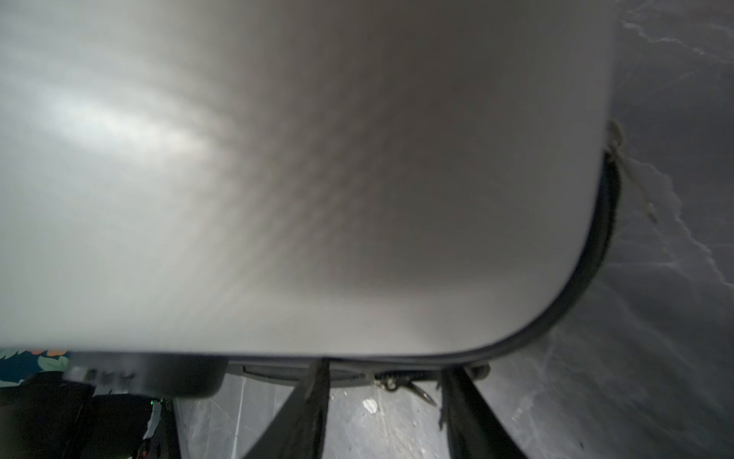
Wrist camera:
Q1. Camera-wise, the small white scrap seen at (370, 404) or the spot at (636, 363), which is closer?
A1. The spot at (636, 363) is nearer.

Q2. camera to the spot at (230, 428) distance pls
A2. Somewhere near 26.4 centimeters.

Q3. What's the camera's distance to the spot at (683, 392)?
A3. Roughly 12.0 centimeters.

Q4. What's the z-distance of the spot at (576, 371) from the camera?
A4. Roughly 14.3 centimeters.

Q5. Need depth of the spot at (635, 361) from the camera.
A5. Estimated at 13.2 centimeters.

